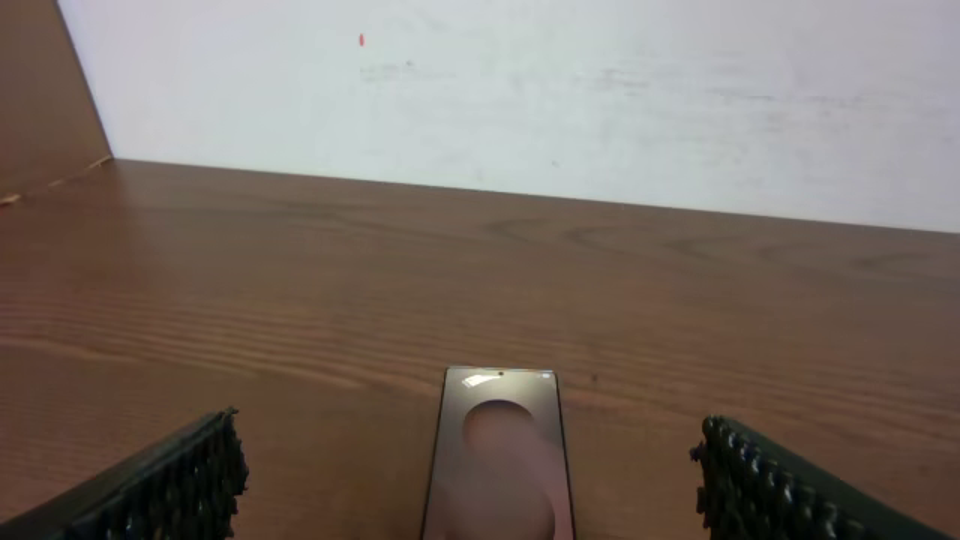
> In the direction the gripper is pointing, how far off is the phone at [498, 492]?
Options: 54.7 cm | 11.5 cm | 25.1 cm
11.5 cm
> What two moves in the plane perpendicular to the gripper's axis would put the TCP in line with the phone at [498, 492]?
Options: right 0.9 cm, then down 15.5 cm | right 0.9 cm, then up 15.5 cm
right 0.9 cm, then down 15.5 cm
